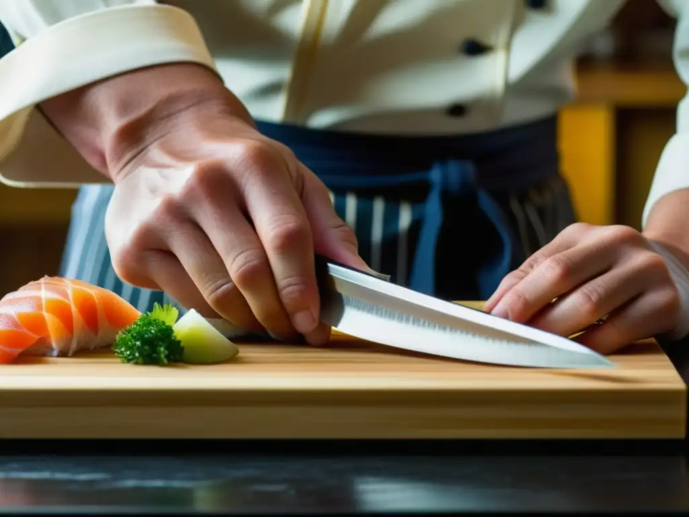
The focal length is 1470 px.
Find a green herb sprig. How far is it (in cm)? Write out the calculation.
Location: (151, 338)
Opposite edges: (118, 355), (178, 314)
Size in pixels = sqrt((178 - 118)^2 + (355 - 314)^2) = 73 px
Physical size: about 4.3 cm
Depth = focal length * physical size / size in pixels = 1470 * 4.3 / 73 = 86.6 cm
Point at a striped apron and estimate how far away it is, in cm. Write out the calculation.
Location: (401, 206)
Opposite edges: (66, 240), (566, 192)
Size in pixels = sqrt((566 - 66)^2 + (240 - 192)^2) = 502 px
Physical size: about 39.1 cm
Depth = focal length * physical size / size in pixels = 1470 * 39.1 / 502 = 114.5 cm
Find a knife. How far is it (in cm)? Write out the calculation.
Location: (437, 324)
Opposite edges: (319, 289), (613, 365)
Size in pixels = sqrt((613 - 319)^2 + (365 - 289)^2) = 304 px
Physical size: about 17.7 cm
Depth = focal length * physical size / size in pixels = 1470 * 17.7 / 304 = 85.6 cm
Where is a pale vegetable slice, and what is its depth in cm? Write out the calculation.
Location: (202, 340)
Opposite edges: (177, 322), (229, 360)
Size in pixels = sqrt((229 - 177)^2 + (360 - 322)^2) = 64 px
Physical size: about 3.7 cm
Depth = focal length * physical size / size in pixels = 1470 * 3.7 / 64 = 85.0 cm
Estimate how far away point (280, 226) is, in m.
0.877
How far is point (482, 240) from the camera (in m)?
1.149
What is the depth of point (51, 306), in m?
0.891
